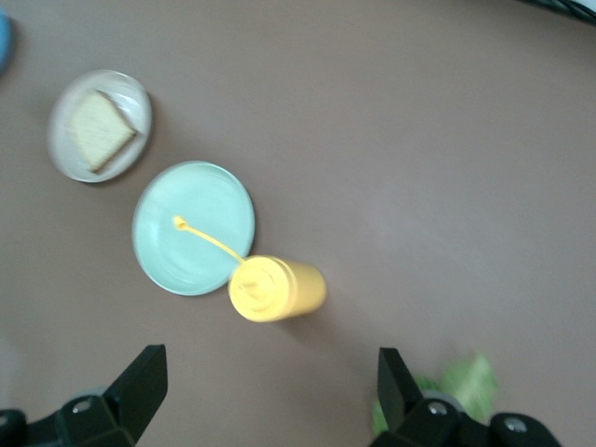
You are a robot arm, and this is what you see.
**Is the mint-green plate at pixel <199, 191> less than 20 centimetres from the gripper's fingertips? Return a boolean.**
false

